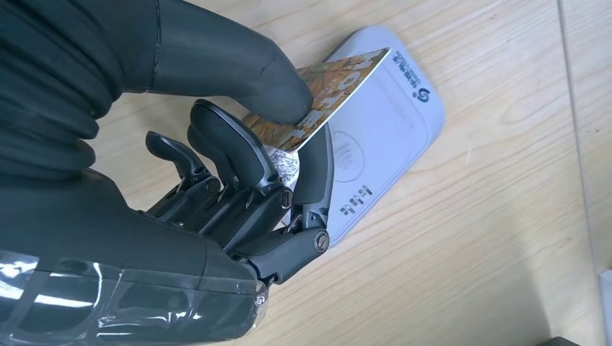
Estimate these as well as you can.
> What's the depth of the pale grey card reader at (385, 138) in this frame (cm)?
19.6 centimetres
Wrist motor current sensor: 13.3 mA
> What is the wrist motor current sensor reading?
The wrist motor current sensor reads 13.3 mA.
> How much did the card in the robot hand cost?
Can't tell from the photo.
> Which is further off, the spot at pixel (584, 221) or the spot at pixel (440, 161)?
the spot at pixel (584, 221)
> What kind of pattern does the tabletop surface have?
Light wood grain.
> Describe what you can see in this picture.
A black robotic hand holds a brown and gold card with large lettering over a pale, rounded rectangular device on a light wooden surface.
